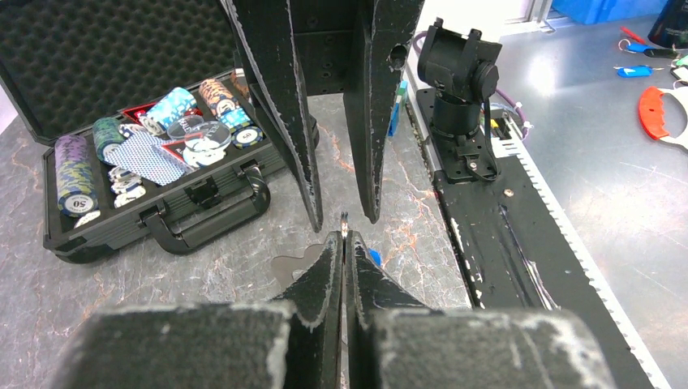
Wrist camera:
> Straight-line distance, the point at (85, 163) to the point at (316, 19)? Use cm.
approx 43.8 cm
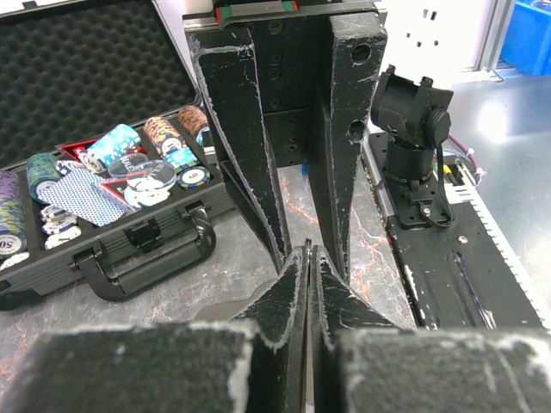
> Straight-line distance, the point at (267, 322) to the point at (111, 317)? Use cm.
approx 38.0 cm
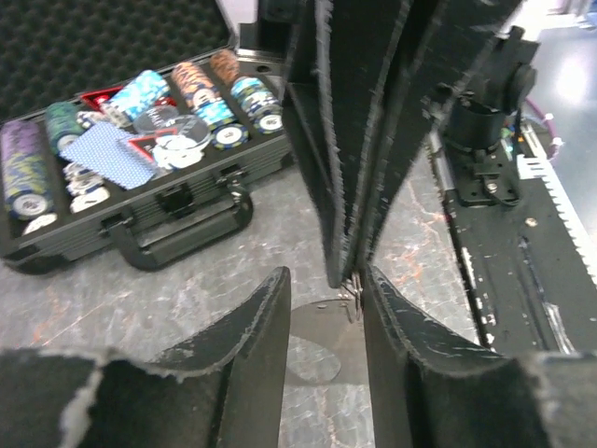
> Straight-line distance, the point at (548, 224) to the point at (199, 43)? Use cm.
approx 49.5 cm
